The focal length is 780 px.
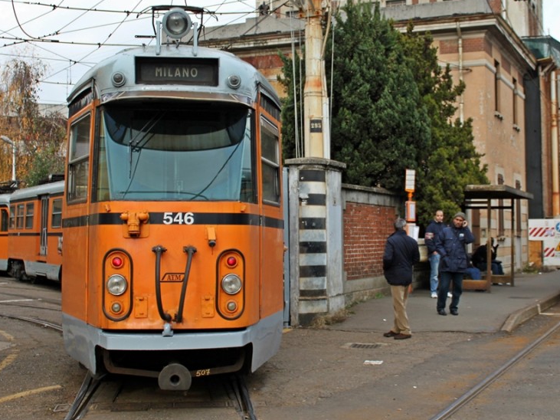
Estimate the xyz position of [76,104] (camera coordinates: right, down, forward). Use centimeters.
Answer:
(-208, -108, 811)

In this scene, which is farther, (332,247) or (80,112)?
(332,247)

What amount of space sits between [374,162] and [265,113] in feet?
31.1

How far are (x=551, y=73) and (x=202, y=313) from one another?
3176 centimetres

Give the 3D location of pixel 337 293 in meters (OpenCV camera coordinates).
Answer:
(0.99, 1.44, 13.43)

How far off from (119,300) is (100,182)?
1.09 m

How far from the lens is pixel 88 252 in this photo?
23.7 ft

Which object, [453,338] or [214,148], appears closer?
[214,148]

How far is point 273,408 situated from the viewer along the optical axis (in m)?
7.33

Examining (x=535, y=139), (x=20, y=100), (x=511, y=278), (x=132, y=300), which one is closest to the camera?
(x=132, y=300)

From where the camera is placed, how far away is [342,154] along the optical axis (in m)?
17.5

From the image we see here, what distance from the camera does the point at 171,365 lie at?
688cm

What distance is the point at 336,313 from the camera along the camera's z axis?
13278mm

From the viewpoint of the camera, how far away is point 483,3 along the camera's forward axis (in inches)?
1048

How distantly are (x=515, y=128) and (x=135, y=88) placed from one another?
86.8 ft

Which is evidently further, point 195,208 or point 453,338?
point 453,338

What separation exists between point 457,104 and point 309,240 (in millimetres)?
15600

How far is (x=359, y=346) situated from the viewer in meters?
10.8

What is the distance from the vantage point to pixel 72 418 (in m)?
6.85

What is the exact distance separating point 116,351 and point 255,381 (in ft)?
6.08

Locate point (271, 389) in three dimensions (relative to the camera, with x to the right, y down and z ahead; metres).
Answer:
(-0.08, 1.85, 8.12)

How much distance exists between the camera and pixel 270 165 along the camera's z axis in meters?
8.07

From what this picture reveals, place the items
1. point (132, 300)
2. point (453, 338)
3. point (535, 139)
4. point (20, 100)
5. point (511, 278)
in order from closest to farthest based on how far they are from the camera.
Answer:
1. point (132, 300)
2. point (453, 338)
3. point (511, 278)
4. point (535, 139)
5. point (20, 100)
